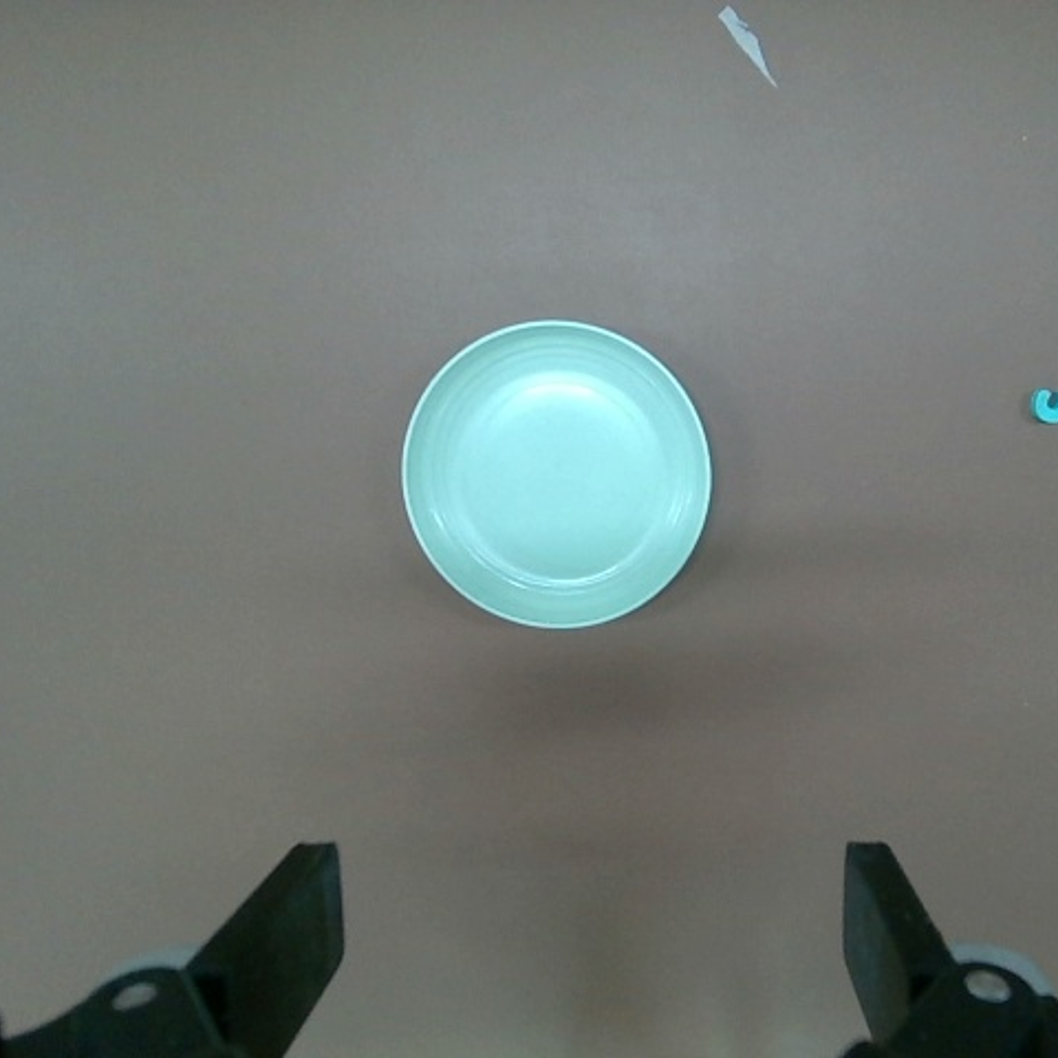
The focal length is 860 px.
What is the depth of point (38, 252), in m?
0.546
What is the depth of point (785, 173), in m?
0.535
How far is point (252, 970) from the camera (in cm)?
11.7
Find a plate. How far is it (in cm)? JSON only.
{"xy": [556, 452], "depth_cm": 56.5}
